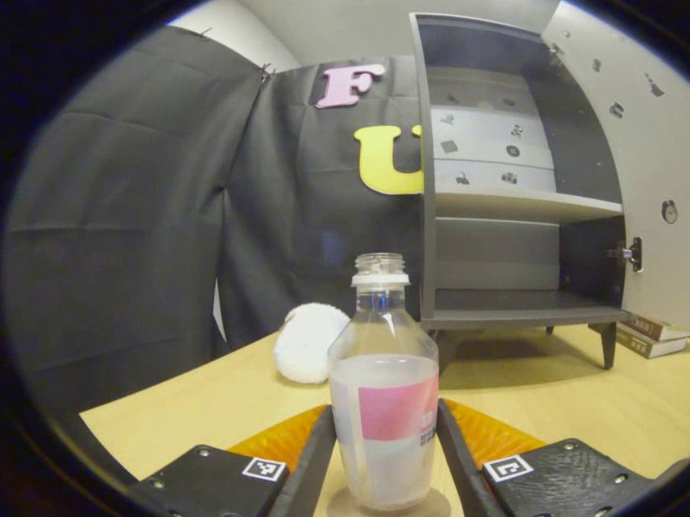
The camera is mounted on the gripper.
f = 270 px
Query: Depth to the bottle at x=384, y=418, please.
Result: Roughly 9.3 cm.
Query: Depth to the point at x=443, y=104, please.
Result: Roughly 61.1 cm.
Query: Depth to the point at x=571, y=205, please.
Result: Roughly 28.4 cm.
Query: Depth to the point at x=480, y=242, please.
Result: Roughly 56.0 cm.
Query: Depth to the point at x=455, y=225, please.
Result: Roughly 57.3 cm.
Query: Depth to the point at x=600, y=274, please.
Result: Roughly 32.0 cm.
